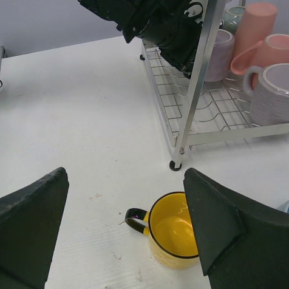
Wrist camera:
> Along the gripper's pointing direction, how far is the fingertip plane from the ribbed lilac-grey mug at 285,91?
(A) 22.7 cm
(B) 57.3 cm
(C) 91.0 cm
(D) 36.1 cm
A
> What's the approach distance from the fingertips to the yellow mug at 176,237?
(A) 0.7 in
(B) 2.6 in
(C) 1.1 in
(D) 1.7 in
D
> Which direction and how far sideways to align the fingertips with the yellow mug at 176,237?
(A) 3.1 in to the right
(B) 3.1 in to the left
A
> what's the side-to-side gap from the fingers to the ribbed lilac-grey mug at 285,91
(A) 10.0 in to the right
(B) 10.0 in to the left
A
